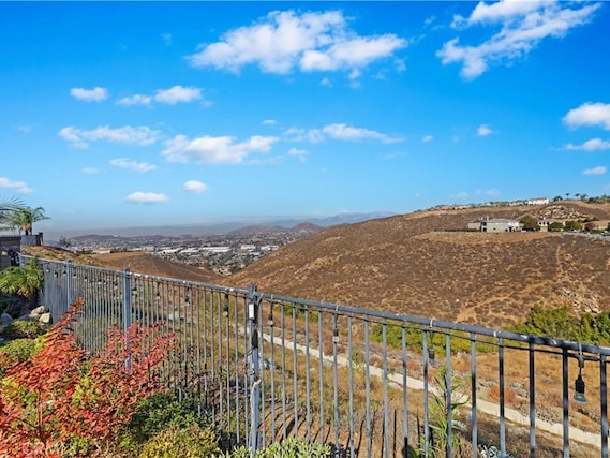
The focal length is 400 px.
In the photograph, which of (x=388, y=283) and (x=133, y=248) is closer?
(x=388, y=283)

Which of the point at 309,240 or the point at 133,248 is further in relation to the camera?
the point at 309,240

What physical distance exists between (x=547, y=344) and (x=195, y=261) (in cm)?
3380

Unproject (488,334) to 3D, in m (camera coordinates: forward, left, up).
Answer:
(1.74, -0.81, -0.47)

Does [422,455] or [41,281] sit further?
[41,281]

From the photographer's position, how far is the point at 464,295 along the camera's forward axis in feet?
72.1

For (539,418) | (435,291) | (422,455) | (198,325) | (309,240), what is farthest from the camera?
(309,240)

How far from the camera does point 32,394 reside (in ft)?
9.01

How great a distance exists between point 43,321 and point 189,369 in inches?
176

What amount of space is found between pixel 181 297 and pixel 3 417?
78.4 inches

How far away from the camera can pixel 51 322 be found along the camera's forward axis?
7.16 meters

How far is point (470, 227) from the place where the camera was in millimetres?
34433

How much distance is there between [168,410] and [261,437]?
33.8 inches

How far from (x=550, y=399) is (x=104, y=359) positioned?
989 cm

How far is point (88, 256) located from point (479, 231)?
92.0 ft

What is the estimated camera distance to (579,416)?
8.23 m

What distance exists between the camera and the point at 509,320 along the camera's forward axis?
1907 cm

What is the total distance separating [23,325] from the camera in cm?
645

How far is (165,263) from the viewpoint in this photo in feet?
75.4

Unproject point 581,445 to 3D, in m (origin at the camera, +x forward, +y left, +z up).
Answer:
(6.61, -4.70, -3.69)

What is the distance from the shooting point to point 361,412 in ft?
14.3

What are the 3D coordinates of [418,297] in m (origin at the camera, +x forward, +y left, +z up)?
(22.52, -6.50, -3.93)

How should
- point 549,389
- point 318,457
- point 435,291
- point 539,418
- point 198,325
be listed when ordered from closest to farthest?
point 318,457, point 198,325, point 539,418, point 549,389, point 435,291
